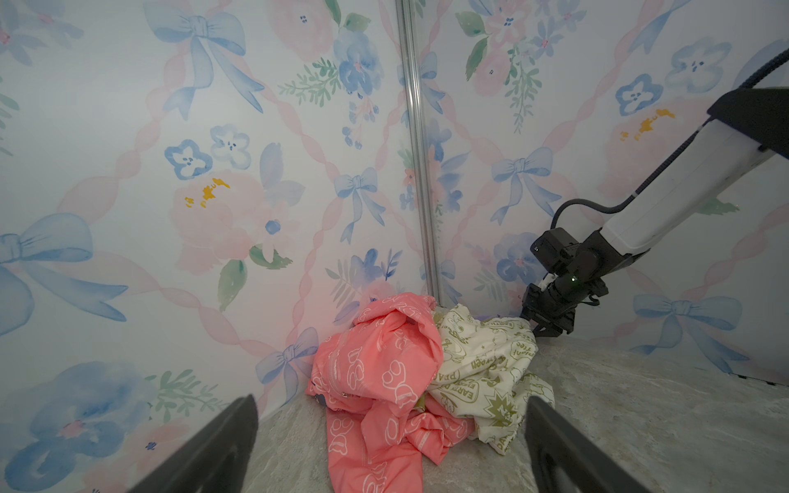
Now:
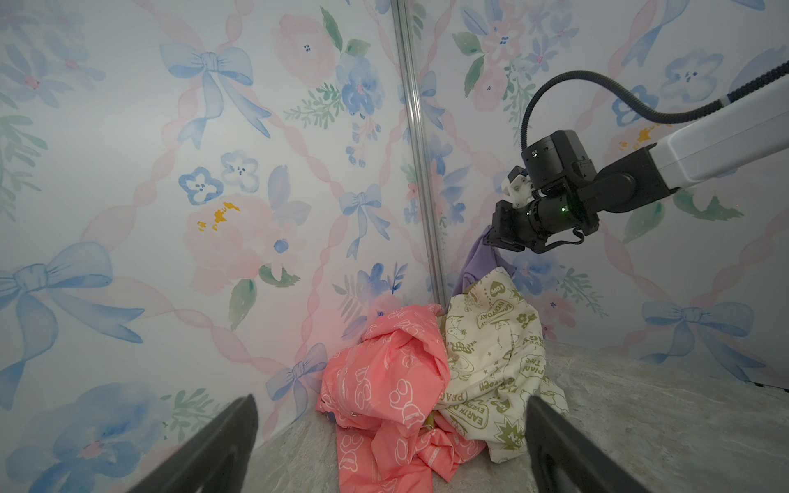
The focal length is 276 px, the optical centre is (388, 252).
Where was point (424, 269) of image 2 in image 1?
[418, 257]
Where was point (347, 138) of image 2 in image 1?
[344, 118]
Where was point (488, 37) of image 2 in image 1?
[493, 17]
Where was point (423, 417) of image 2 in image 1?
[415, 397]
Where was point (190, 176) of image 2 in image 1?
[176, 149]
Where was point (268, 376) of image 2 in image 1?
[258, 358]
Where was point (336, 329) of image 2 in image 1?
[328, 313]
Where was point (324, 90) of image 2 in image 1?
[321, 66]
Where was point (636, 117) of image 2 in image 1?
[639, 107]
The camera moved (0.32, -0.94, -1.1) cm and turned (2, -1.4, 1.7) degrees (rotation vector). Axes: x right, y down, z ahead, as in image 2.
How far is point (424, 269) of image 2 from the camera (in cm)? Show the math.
In image 1: (418, 257)
Lens distortion: small
With the camera's turn undone = (418, 257) rotated by (-2, 1.4, -1.7) degrees = (425, 266)
Parallax in y = 266 - 269 = -3 px, too small to triangulate
Depth by eye ≈ 90.7 cm
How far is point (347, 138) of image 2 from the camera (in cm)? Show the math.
In image 1: (344, 118)
Lens distortion: small, but non-square pixels can throw off triangulation
Depth by eye ≈ 69.3 cm
